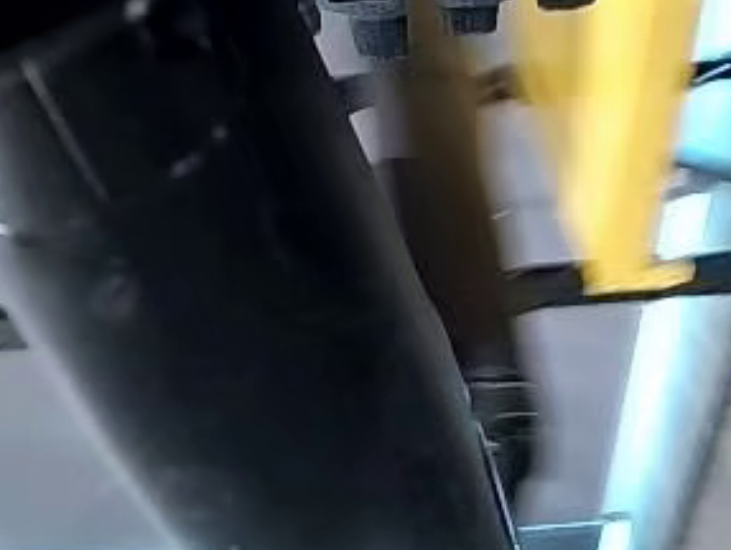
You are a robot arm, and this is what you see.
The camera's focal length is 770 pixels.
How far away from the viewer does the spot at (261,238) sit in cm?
about 6.1 centimeters

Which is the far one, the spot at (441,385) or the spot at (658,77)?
the spot at (658,77)

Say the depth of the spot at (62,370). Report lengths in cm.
about 6.8 centimeters

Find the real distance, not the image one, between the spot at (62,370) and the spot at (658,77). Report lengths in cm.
about 60.6 centimeters

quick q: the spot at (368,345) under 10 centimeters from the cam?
yes

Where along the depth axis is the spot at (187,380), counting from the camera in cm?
about 6.5 centimeters

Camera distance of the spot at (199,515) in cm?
about 7.4 centimeters

